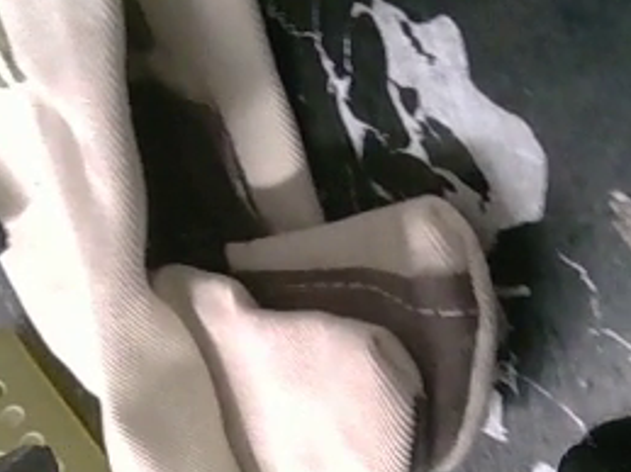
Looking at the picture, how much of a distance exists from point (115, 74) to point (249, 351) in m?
0.050

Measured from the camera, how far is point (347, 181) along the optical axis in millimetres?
163

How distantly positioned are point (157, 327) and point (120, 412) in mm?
19

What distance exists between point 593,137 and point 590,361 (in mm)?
35

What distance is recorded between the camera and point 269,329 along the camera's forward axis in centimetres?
15.3

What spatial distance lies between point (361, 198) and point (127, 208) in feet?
0.128

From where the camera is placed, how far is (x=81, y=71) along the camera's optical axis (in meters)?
0.155

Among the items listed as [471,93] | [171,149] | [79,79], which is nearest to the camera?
[471,93]

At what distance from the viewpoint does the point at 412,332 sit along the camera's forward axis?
0.139 meters

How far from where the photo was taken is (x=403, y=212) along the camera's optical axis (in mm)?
140

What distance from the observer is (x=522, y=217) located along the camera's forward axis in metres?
0.132

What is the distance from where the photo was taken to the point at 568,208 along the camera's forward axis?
0.124 meters

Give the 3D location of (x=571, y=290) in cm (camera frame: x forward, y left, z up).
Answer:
(13.1, -3.5, -0.8)

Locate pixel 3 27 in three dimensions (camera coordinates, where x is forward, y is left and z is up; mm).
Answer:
(167, 53, 35)

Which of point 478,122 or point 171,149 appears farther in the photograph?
point 171,149

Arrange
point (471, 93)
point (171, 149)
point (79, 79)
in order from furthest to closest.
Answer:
point (171, 149)
point (79, 79)
point (471, 93)

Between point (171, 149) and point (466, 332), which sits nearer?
point (466, 332)

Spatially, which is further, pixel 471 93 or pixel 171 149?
pixel 171 149

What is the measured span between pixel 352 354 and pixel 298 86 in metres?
0.049

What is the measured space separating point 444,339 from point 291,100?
0.053 metres

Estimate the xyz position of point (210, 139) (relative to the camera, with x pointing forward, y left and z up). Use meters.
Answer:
(0.176, 0.019, 0.017)

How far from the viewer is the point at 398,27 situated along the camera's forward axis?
13.6 centimetres

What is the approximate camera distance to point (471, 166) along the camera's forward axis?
5.35 inches
